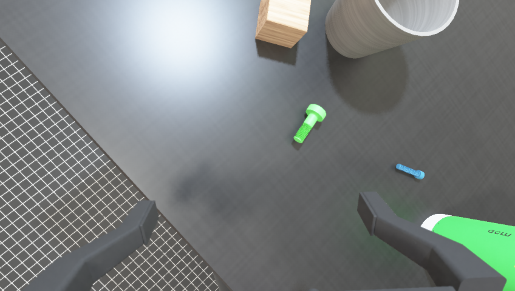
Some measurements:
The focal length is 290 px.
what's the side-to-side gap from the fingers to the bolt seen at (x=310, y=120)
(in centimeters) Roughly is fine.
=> Right by 5 centimetres.
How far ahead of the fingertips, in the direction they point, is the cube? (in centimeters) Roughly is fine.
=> Approx. 14 centimetres.
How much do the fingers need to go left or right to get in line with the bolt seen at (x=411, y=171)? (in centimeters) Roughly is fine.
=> Right by 17 centimetres.
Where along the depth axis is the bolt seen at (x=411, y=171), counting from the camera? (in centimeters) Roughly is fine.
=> Approx. 32 centimetres.
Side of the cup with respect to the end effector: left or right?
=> Right.
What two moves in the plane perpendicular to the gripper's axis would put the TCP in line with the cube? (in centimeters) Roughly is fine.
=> Right by 2 centimetres, up by 9 centimetres.
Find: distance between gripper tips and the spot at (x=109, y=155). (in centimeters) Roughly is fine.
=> Approx. 15 centimetres.
